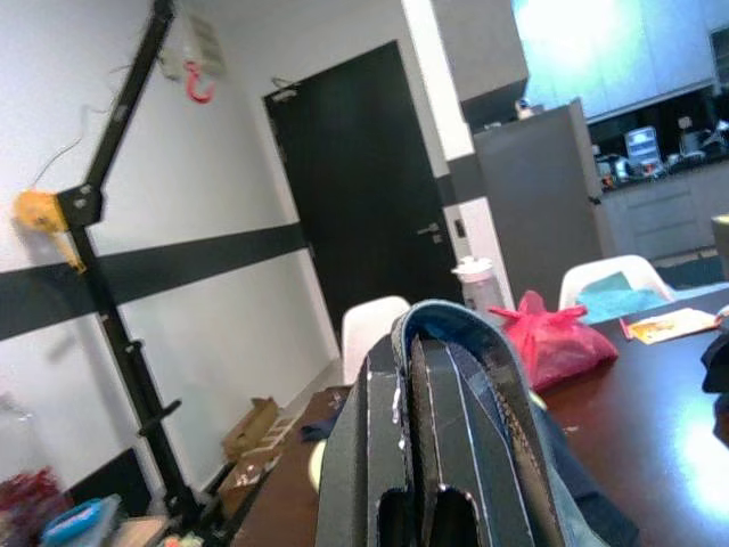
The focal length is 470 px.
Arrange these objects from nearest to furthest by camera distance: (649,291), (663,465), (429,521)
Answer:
(429,521) → (663,465) → (649,291)

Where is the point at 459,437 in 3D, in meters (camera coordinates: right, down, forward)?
(0.014, 0.026, 0.073)

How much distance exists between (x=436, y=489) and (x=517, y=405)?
0.04 m

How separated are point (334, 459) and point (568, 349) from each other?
747 millimetres

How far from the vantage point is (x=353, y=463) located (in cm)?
7.2

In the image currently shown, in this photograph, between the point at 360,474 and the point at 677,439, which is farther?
the point at 677,439

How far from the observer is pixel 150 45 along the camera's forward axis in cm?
111.6

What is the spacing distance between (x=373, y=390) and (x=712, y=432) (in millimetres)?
647

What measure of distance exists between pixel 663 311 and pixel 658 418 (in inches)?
15.76

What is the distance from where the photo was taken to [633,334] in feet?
2.88

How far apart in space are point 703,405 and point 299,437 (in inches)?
25.69

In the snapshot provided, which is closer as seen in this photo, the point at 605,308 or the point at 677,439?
the point at 677,439

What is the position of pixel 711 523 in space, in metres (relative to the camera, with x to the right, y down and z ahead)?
(0.323, 0.240, 0.436)

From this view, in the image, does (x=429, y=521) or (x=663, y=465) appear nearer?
(x=429, y=521)

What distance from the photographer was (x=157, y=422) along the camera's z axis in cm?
131.2

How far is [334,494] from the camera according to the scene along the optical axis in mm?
69

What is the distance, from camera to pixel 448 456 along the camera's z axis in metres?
0.07

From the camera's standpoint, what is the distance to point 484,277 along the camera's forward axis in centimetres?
82.1

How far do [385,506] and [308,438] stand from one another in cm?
85.3

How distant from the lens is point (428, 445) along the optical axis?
2.87 inches

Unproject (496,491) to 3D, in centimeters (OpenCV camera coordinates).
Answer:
(1.9, 3.3, 6.8)

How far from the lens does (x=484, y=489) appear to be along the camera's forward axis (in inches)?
2.62

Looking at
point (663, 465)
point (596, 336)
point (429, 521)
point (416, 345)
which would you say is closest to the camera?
point (429, 521)
